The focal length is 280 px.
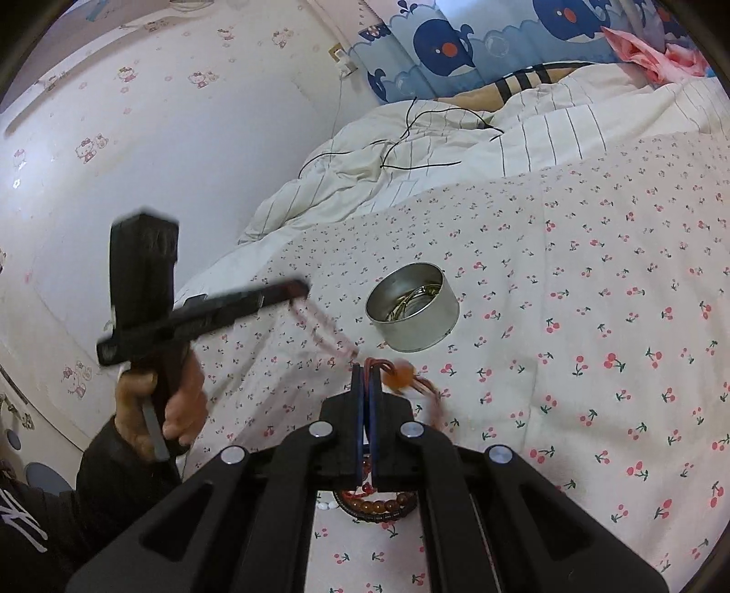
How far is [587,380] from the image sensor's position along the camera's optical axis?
0.495ft

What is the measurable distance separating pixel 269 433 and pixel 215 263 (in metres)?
0.556

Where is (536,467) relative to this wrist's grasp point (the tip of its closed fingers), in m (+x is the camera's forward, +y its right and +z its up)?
(0.011, 0.114, -0.072)

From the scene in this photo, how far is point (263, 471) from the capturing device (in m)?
0.065

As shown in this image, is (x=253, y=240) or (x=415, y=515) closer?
(x=415, y=515)

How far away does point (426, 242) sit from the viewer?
0.438 meters

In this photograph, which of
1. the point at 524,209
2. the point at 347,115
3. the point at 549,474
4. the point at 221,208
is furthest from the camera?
the point at 347,115

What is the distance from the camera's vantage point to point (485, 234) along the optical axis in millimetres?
365

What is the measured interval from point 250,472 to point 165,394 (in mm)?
178

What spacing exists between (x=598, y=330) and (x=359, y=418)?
20.6cm

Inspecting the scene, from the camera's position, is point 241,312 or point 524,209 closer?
point 241,312

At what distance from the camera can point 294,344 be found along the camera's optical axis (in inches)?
17.76

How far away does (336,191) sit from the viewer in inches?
31.87

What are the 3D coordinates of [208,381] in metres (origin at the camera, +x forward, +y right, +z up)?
(0.438, -0.285, -0.135)

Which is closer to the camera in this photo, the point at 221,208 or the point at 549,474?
the point at 549,474

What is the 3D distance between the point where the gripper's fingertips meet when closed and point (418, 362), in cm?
16.8

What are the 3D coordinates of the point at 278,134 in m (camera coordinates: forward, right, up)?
(0.928, -0.350, 0.681)

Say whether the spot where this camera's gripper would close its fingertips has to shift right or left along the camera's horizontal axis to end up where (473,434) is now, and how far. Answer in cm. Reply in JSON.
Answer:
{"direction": "right", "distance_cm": 8.2}

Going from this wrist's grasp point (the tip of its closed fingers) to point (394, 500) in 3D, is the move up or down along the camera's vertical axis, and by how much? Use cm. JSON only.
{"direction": "down", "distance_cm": 12.1}

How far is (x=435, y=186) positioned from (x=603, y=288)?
422 millimetres

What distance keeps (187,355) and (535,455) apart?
0.904 ft

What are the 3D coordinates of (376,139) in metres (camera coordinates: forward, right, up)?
(0.796, 0.032, 0.540)

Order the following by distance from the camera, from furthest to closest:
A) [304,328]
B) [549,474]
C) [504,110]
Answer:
[504,110] > [304,328] > [549,474]

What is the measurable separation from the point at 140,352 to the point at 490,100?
39.33 inches

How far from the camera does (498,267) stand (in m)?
0.310

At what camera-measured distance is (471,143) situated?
23.77 inches

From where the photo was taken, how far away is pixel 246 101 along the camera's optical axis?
2.682 ft
